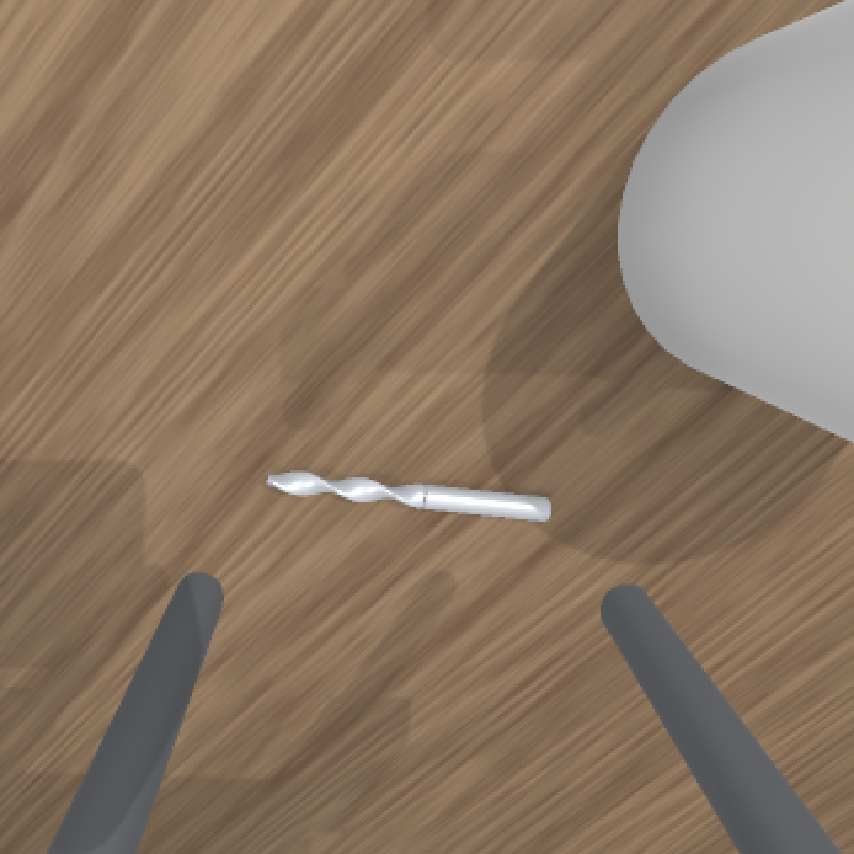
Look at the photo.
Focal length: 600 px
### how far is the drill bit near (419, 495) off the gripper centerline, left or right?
Looks like 7 mm to the right.

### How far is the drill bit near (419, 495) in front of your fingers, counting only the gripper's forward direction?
50 mm ahead.

